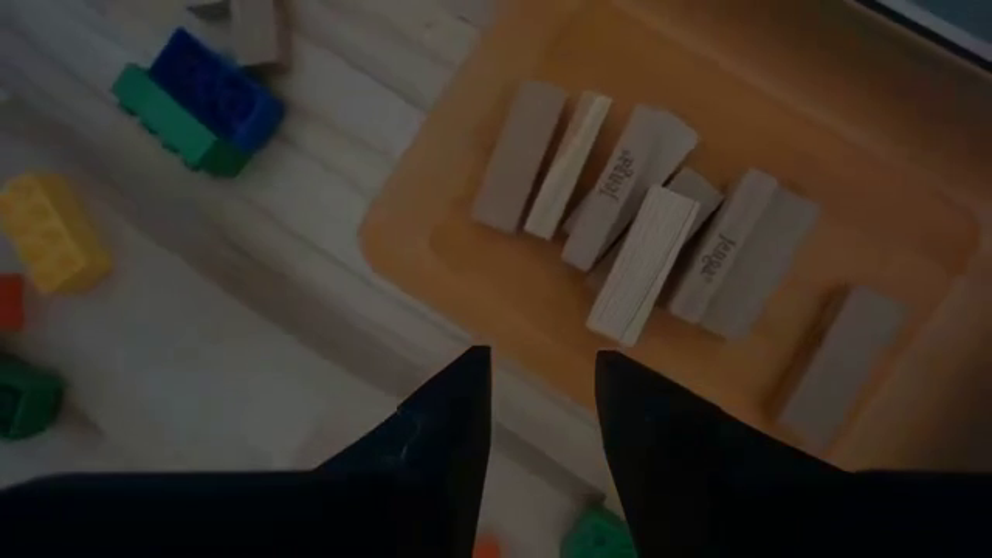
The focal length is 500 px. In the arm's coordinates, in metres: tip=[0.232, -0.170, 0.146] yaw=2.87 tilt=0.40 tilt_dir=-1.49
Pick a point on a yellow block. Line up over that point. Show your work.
Yellow block: at (47, 223)
Going straight down, the gripper lands at: (563, 322)
Error right in the picture: about -0.282 m
Error up in the picture: about 0.051 m
Picture right, in the arm's axes = (cos(yaw), sin(yaw)) = (cos(2.87), sin(2.87)) = (-0.963, 0.268)
Picture up, in the arm's axes = (-sin(yaw), cos(yaw)) = (-0.268, -0.963)
Move = error right * picture right + error up * picture up = -0.282 * (-0.963, 0.268) + 0.051 * (-0.268, -0.963) = (0.258, -0.125) m
New position = tip + move = (0.232, -0.170) + (0.258, -0.125) = (0.490, -0.295) m
Length of the move = sqrt(0.258^2 + (-0.125)^2) = 0.287 m
Lined up already (within 0.02 m)? 0.287 >= 0.02, so no
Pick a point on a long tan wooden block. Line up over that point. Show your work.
Long tan wooden block: at (538, 101)
Going straight down, the gripper lands at: (563, 322)
Error right in the picture: about -0.013 m
Error up in the picture: about 0.110 m
Picture right, in the arm's axes = (cos(yaw), sin(yaw)) = (cos(2.87), sin(2.87)) = (-0.963, 0.268)
Picture up, in the arm's axes = (-sin(yaw), cos(yaw)) = (-0.268, -0.963)
Move = error right * picture right + error up * picture up = -0.013 * (-0.963, 0.268) + 0.110 * (-0.268, -0.963) = (-0.017, -0.109) m
New position = tip + move = (0.232, -0.170) + (-0.017, -0.109) = (0.215, -0.279) m
Length of the move = sqrt((-0.017)^2 + (-0.109)^2) = 0.110 m
Lined up already (within 0.02 m)? 0.110 >= 0.02, so no
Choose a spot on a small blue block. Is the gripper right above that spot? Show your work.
Small blue block: at (197, 76)
Going straight down, the gripper lands at: (563, 322)
Error right in the picture: about -0.190 m
Error up in the picture: about 0.128 m
Picture right, in the arm's axes = (cos(yaw), sin(yaw)) = (cos(2.87), sin(2.87)) = (-0.963, 0.268)
Picture up, in the arm's axes = (-sin(yaw), cos(yaw)) = (-0.268, -0.963)
Move = error right * picture right + error up * picture up = -0.190 * (-0.963, 0.268) + 0.128 * (-0.268, -0.963) = (0.149, -0.174) m
New position = tip + move = (0.232, -0.170) + (0.149, -0.174) = (0.381, -0.344) m
Length of the move = sqrt(0.149^2 + (-0.174)^2) = 0.229 m
Lined up (within 0.02 m)? 0.229 >= 0.02, so no
